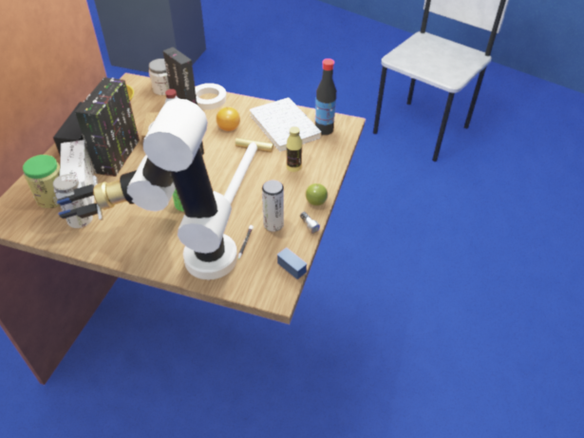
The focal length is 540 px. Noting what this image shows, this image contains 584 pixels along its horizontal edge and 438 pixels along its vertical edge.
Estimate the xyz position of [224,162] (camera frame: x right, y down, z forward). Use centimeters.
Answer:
(-19.4, -16.1, 155.3)

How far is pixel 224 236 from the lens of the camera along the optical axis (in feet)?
4.30

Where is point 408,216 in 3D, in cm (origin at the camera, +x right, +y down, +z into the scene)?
(56.8, -1.4, 262.5)

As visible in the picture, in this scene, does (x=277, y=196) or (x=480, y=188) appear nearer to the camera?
(x=277, y=196)

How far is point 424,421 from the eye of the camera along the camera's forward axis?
191.9cm

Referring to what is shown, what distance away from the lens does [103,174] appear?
1.51 metres

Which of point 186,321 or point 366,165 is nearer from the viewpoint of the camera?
point 186,321

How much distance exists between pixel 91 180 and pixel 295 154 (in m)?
0.56

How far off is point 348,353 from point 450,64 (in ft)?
5.13

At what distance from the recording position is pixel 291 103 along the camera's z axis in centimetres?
172.4

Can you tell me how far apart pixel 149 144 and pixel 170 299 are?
1381 millimetres

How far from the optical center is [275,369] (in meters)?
2.06

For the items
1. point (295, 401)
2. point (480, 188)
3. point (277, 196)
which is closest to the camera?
point (277, 196)

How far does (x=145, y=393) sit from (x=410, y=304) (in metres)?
1.11

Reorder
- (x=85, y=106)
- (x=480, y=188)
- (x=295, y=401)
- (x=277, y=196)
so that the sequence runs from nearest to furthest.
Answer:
(x=277, y=196), (x=85, y=106), (x=295, y=401), (x=480, y=188)

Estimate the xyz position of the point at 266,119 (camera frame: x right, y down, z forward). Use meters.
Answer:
(-0.079, -0.307, 1.662)

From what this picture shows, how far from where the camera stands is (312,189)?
1400 millimetres

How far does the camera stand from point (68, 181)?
4.231 ft

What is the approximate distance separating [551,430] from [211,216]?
151.2 centimetres

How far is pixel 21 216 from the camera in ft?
4.59

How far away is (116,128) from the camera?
1.47m

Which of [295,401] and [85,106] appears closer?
[85,106]

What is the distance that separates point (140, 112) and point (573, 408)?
6.014 ft
